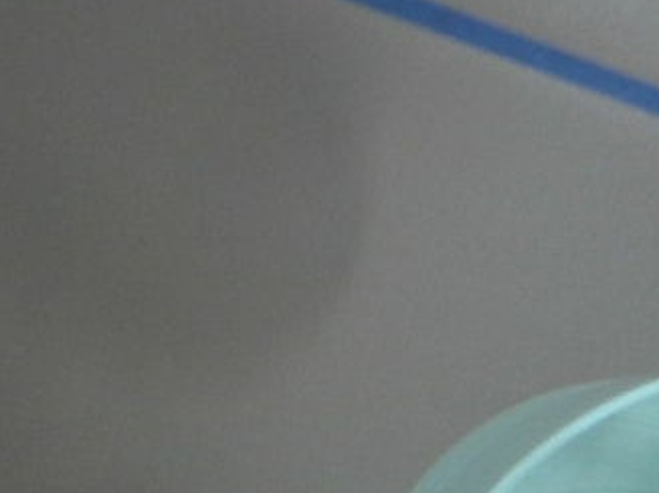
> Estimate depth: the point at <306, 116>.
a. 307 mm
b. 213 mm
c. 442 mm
a. 307 mm
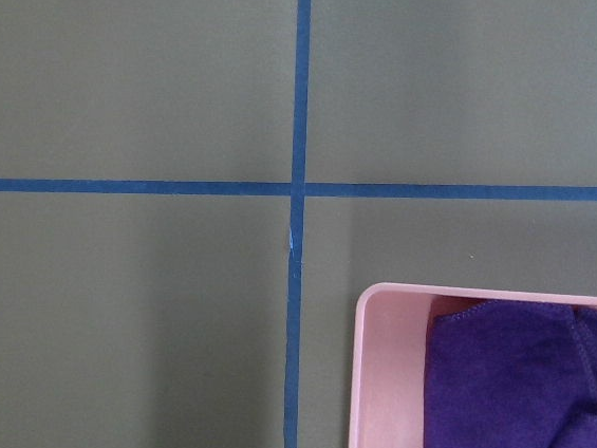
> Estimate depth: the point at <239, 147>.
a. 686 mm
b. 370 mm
b. 370 mm
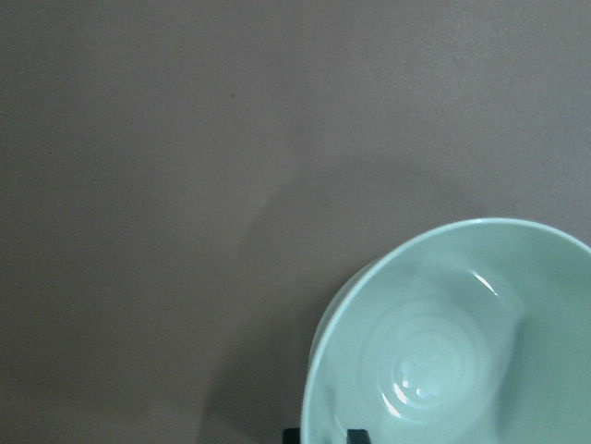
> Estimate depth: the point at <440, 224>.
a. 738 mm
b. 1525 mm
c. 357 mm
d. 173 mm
d. 173 mm
